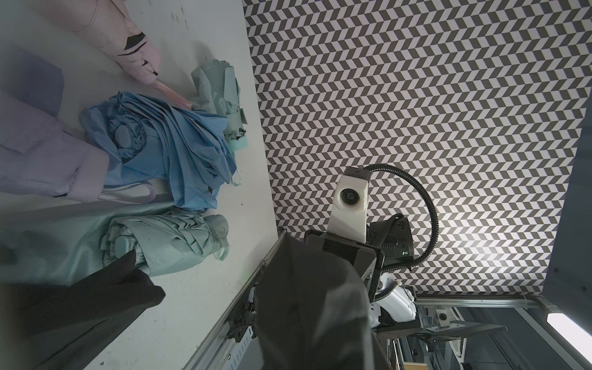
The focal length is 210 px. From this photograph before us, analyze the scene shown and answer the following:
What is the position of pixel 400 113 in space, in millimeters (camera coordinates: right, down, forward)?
(274, -252, 650)

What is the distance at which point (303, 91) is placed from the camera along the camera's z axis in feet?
2.231

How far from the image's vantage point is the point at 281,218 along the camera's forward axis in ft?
2.681

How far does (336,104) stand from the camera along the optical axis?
2.220 feet

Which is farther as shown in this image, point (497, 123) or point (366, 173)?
point (497, 123)

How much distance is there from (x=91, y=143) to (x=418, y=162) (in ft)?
2.438

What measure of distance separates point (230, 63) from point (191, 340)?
0.560 meters

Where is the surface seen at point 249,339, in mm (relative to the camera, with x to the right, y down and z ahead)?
(-161, 331, 516)

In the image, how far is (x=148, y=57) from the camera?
10.21 inches

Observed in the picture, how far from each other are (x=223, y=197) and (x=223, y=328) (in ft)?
0.832

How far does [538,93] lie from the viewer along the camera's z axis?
22.71 inches

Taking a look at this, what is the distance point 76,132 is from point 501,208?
0.985 metres

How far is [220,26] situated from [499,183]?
887 millimetres

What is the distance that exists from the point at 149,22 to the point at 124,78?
0.340 ft

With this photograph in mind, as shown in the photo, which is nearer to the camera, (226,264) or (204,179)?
(204,179)

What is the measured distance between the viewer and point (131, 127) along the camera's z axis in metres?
0.227

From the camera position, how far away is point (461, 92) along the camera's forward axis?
1.985ft

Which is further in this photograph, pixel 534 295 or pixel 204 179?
pixel 534 295

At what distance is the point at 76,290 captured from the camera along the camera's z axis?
153mm

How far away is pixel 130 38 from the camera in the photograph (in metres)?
0.237

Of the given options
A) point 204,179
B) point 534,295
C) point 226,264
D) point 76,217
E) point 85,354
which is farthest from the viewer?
point 534,295

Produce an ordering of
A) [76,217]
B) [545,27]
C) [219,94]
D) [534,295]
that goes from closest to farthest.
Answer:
[76,217]
[219,94]
[545,27]
[534,295]

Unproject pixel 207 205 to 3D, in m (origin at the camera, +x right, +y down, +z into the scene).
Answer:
(-0.173, 0.011, 0.338)
